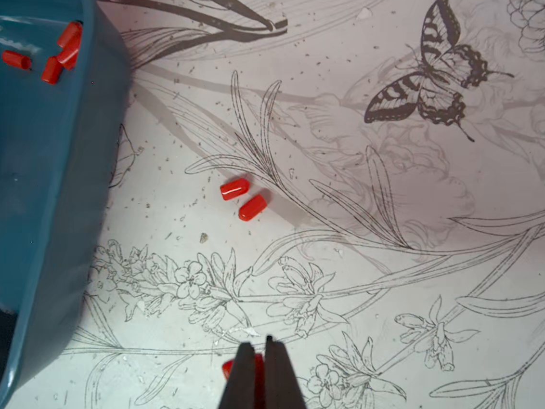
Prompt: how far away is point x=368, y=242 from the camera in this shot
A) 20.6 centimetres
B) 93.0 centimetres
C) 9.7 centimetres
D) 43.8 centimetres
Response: A

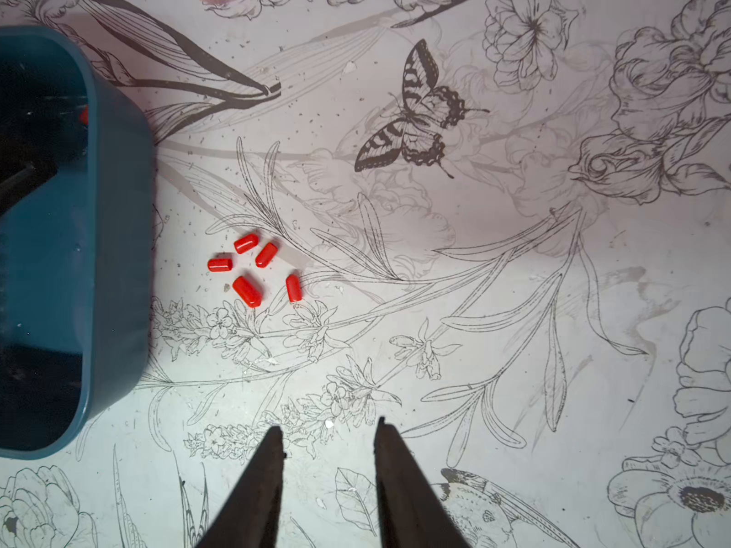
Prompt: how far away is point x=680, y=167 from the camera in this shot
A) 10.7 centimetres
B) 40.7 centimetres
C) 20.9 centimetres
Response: C

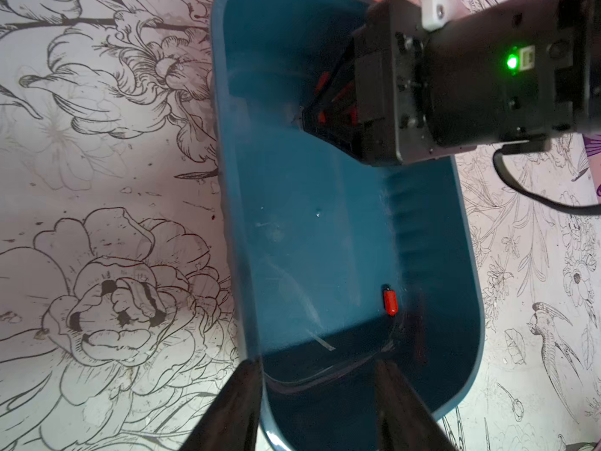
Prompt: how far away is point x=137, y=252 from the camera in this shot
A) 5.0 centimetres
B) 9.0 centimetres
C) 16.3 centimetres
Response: C

